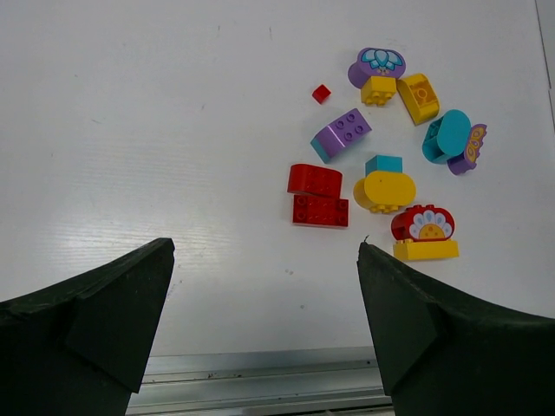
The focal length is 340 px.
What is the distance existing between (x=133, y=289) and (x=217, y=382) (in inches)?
11.10

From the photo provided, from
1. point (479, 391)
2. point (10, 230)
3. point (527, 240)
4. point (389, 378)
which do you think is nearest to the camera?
point (479, 391)

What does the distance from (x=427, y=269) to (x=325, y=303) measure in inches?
5.28

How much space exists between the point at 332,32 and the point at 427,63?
13.8 centimetres

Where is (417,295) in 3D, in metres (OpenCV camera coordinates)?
(0.035, 0.021, 0.086)

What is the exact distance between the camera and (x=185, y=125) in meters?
0.383

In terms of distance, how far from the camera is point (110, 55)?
382 millimetres

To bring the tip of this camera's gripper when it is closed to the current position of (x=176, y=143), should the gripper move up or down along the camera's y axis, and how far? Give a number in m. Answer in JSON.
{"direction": "up", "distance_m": 0.092}

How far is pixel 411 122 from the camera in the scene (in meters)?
0.437

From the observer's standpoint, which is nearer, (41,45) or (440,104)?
(41,45)

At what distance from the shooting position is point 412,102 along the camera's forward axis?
0.424 metres

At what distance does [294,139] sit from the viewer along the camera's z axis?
1.325 ft

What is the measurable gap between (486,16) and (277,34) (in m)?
0.320

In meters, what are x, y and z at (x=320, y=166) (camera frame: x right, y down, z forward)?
(0.051, -0.053, 0.404)

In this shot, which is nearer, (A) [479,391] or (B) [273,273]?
(A) [479,391]

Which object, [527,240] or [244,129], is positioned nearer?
[244,129]

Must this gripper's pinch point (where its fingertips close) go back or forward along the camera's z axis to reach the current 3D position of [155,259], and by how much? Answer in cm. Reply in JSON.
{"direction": "back", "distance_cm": 2.0}

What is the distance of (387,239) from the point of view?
403mm

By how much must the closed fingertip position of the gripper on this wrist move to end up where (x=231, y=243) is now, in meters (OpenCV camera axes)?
(-0.044, 0.019, 0.220)

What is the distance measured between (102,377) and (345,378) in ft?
1.100

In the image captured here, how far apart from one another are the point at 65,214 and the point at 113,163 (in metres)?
0.070

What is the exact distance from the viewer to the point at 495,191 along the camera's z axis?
0.442m

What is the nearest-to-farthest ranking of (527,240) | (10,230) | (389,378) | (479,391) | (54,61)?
(479,391), (389,378), (10,230), (54,61), (527,240)

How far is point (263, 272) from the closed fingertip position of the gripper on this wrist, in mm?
227

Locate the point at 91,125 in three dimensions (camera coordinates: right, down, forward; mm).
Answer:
(-201, -93, 365)

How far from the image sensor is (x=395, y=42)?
45.5 centimetres

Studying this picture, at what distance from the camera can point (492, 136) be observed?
0.457m
